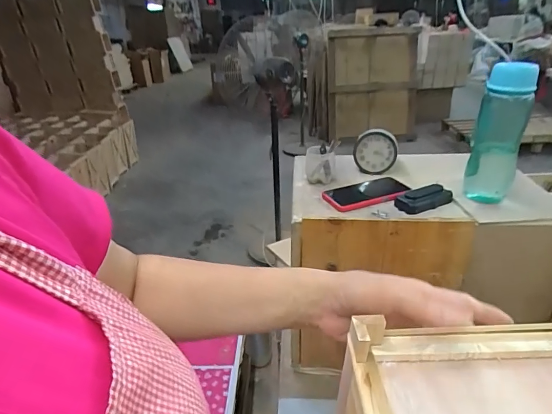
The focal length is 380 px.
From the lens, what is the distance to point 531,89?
59.8 centimetres

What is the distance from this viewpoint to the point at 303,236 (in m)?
0.678

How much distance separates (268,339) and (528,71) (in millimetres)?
1379

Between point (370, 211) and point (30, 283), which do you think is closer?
point (30, 283)

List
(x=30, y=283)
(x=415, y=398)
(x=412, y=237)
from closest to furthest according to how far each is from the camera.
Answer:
(x=30, y=283) → (x=415, y=398) → (x=412, y=237)

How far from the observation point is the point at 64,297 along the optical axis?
0.712ft

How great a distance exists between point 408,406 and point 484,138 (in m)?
0.561

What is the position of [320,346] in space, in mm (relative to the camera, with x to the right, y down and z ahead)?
(91, 286, 776)

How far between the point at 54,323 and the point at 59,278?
0.101ft

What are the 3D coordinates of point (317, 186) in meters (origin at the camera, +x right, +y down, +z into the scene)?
(0.087, -0.042, 0.790)

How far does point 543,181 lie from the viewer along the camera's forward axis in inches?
33.42

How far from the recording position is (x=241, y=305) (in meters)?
0.371

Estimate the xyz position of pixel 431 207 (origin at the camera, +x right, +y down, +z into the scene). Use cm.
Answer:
(28.1, 0.1, 68.2)

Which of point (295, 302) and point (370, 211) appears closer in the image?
point (295, 302)

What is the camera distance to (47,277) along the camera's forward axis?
8.56 inches

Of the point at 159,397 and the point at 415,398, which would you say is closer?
the point at 159,397

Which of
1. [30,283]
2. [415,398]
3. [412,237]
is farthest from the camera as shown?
[412,237]

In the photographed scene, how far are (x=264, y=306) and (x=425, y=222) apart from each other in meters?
0.376

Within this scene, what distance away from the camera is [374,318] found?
12.13 inches

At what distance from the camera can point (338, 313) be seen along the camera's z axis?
1.134 feet

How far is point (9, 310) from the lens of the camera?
185 millimetres

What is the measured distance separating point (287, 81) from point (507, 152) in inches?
53.32

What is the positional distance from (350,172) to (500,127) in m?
0.332
